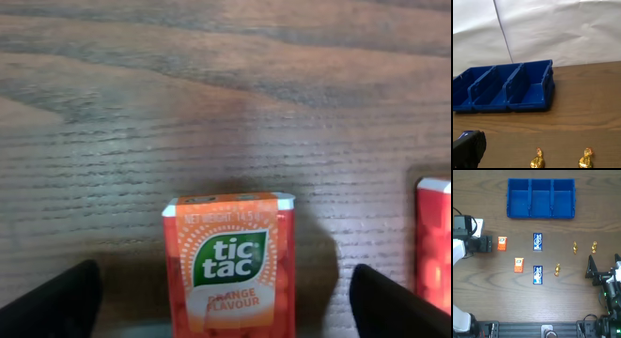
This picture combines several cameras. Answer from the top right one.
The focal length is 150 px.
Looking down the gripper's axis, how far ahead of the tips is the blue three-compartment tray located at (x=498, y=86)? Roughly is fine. Around 36 cm
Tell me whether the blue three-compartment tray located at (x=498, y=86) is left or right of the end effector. Left
